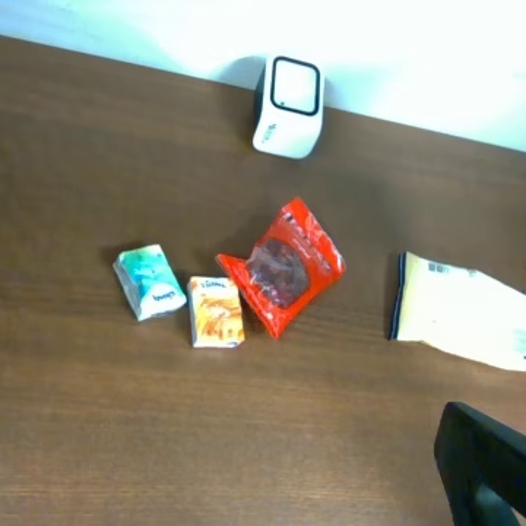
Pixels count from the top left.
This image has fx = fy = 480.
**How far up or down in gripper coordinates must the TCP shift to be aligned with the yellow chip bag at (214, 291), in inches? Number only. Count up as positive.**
-7.1

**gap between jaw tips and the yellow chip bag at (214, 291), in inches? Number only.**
16.4

